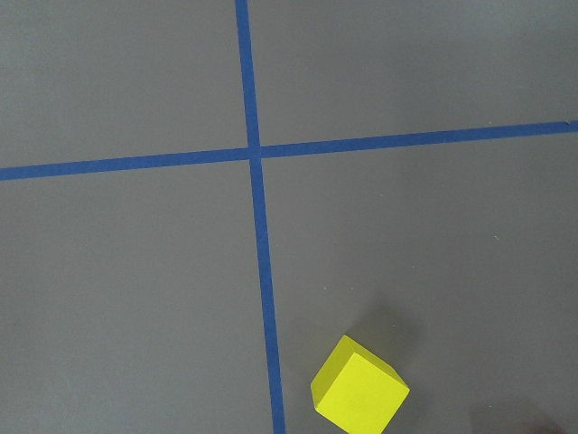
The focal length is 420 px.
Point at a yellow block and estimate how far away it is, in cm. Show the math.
Location: (358, 391)
Endpoints: (322, 367), (393, 415)
Span in pixels = sqrt((393 - 322)^2 + (415 - 367)^2) = 86 px
Physical span: about 6.3 cm
Distance from the camera = focal length * physical span / span in pixels = 420 * 6.3 / 86 = 30.8 cm
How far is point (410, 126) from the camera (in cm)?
34.8
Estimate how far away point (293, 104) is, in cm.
34.6
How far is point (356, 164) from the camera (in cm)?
34.7
